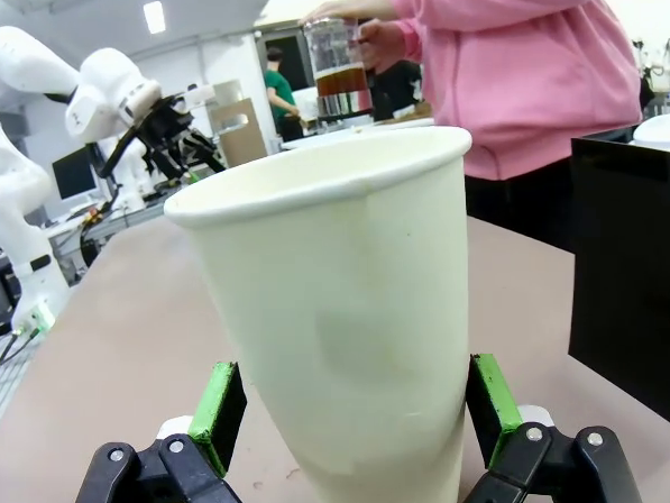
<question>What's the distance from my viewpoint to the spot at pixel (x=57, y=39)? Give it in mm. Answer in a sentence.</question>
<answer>The spot at pixel (x=57, y=39) has a depth from the camera of 3195 mm.</answer>
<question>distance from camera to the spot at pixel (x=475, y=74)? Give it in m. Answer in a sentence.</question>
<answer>The distance between the lens and the spot at pixel (x=475, y=74) is 0.495 m.</answer>
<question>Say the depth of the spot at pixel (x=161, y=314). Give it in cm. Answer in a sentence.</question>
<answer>From the lens, the spot at pixel (x=161, y=314) is about 44.8 cm away.</answer>
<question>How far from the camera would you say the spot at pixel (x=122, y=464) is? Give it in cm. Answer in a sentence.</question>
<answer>The estimated depth of the spot at pixel (x=122, y=464) from the camera is 8.0 cm.</answer>
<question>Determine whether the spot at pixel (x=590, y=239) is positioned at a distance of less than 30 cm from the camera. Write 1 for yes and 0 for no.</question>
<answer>1</answer>
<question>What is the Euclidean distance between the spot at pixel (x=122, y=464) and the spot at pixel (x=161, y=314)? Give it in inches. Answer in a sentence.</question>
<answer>The direct distance between the spot at pixel (x=122, y=464) and the spot at pixel (x=161, y=314) works out to 15.8 in.</answer>
